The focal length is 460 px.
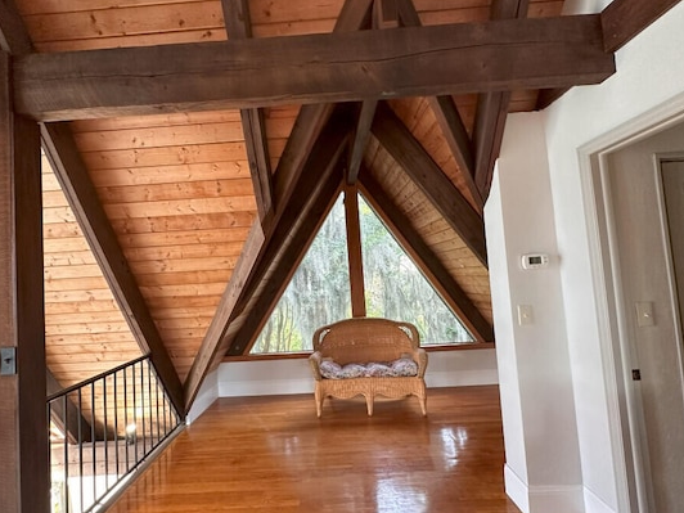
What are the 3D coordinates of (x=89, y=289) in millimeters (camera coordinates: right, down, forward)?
(-1870, 247, 3357)

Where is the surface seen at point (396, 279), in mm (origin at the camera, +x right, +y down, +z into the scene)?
(677, 289, 5851)

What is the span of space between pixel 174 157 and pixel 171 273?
996 mm

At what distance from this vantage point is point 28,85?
6.49 ft

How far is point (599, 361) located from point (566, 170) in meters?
0.97

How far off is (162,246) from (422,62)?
2.20m

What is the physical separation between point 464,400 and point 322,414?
158 centimetres

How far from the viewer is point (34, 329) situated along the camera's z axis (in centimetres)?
197

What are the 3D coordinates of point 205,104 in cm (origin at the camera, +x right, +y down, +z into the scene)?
(-61, -67, 203)

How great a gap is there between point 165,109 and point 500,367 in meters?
2.35

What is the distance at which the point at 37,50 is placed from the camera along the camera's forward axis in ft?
7.48

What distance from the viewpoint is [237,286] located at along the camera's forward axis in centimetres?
352

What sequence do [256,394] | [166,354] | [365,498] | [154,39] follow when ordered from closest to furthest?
[154,39], [365,498], [166,354], [256,394]

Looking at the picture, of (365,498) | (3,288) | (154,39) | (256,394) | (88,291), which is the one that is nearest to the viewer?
(3,288)

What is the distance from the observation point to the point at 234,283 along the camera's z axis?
3.52 metres

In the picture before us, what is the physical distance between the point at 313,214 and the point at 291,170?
2635 mm

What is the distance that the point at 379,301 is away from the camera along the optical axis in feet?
19.2

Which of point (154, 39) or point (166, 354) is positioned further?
point (166, 354)

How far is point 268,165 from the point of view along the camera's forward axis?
2.87 m

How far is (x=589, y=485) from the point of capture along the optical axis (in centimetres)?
248

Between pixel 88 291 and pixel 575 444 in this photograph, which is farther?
pixel 88 291

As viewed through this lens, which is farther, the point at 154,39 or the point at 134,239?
the point at 134,239

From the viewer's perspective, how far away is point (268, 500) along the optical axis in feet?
9.22
